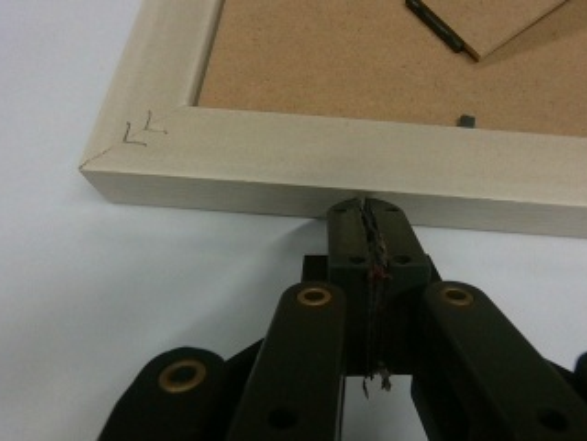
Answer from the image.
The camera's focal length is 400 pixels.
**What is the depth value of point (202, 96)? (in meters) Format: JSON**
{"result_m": 0.177}

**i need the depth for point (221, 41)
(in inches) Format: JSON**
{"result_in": 7.5}

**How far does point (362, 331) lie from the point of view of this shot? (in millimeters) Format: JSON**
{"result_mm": 80}

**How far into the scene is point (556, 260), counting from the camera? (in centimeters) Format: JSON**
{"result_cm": 14.2}

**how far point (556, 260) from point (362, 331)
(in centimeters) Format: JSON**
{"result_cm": 10.6}

